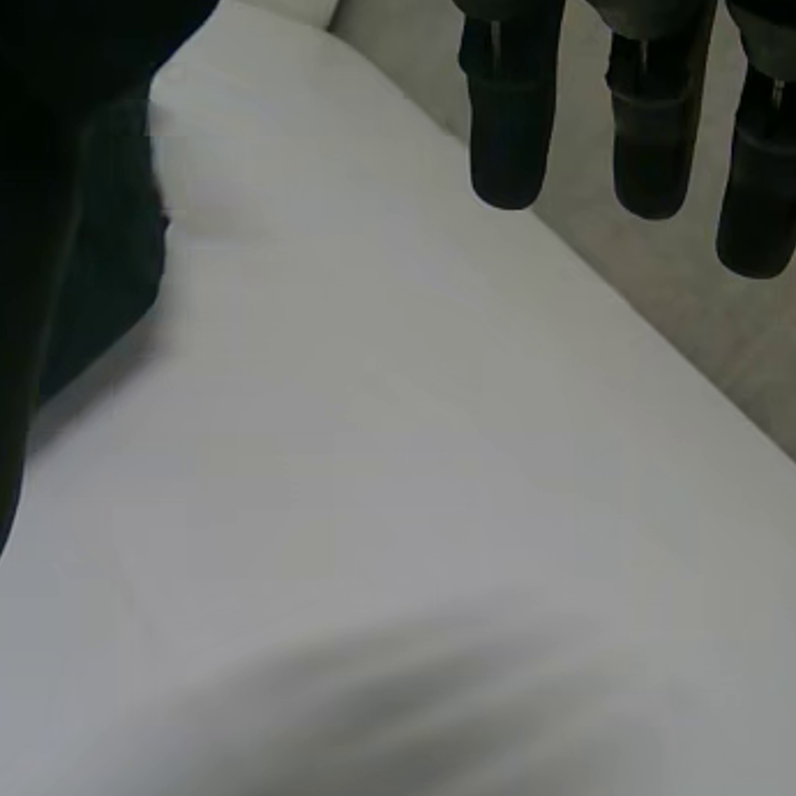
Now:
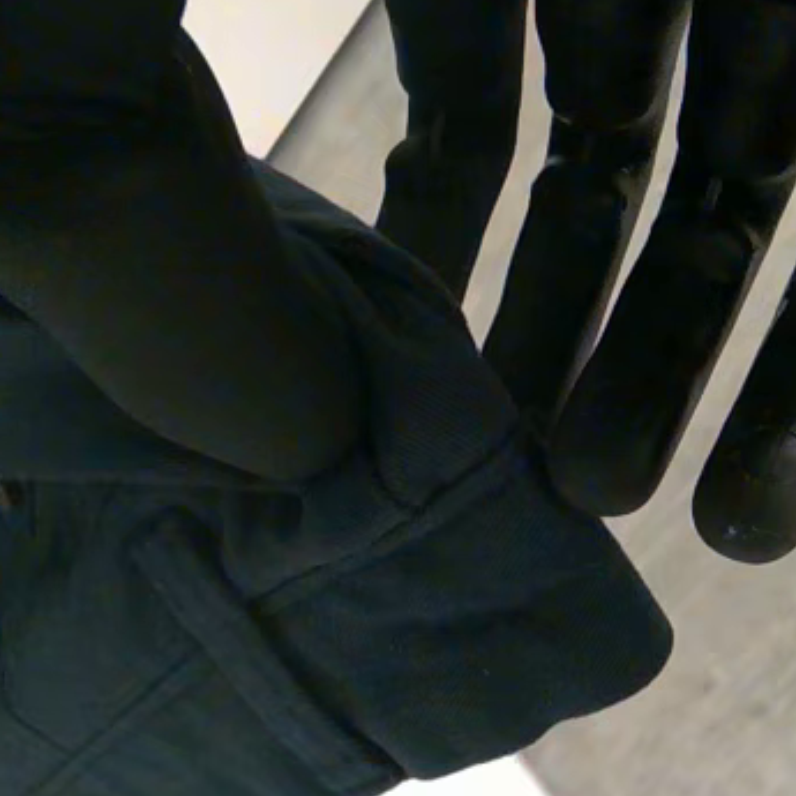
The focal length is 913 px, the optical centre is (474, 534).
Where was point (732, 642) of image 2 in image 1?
out of view
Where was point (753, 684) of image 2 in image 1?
out of view
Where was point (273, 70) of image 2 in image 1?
out of view
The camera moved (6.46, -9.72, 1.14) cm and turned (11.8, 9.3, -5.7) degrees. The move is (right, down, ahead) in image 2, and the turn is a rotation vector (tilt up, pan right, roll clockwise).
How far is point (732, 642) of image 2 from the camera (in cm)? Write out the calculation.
In image 1: out of view, so can't triangulate
Estimated depth ≈ 64.1 cm
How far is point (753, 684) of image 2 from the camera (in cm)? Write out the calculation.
In image 1: out of view, so can't triangulate
Estimated depth ≈ 63.2 cm
